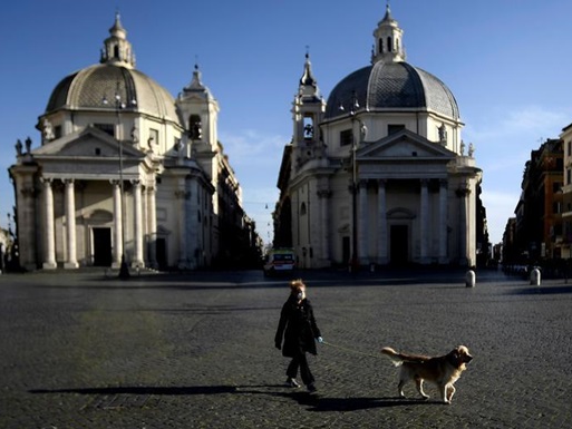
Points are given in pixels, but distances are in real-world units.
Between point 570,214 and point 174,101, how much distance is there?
146 ft

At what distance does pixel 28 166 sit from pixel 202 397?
147 ft

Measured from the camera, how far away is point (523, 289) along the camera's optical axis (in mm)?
22369

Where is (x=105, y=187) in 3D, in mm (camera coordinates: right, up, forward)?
(-16085, 2387, 46015)

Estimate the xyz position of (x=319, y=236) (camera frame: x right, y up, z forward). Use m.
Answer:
(3.28, -2.18, 49.64)

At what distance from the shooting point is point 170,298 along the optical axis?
819 inches

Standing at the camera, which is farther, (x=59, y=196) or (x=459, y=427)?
(x=59, y=196)

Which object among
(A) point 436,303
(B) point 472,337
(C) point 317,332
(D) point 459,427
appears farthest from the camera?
(A) point 436,303

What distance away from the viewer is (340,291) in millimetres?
22835

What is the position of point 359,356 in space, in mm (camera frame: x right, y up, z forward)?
(1361, -2614, 9365)

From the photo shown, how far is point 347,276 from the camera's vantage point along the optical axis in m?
34.6

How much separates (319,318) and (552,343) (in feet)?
20.2

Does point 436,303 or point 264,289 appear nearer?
point 436,303

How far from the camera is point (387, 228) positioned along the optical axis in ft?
154

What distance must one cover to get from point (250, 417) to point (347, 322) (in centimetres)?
752

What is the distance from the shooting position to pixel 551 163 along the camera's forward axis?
62835 millimetres

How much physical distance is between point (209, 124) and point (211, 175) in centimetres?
620

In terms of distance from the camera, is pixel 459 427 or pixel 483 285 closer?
pixel 459 427

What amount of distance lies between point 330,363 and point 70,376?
425 centimetres

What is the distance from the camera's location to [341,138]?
52.3 m

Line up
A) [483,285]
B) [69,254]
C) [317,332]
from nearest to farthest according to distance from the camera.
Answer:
[317,332] → [483,285] → [69,254]

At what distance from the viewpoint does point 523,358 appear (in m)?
8.81

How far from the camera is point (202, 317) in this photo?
14.8 metres
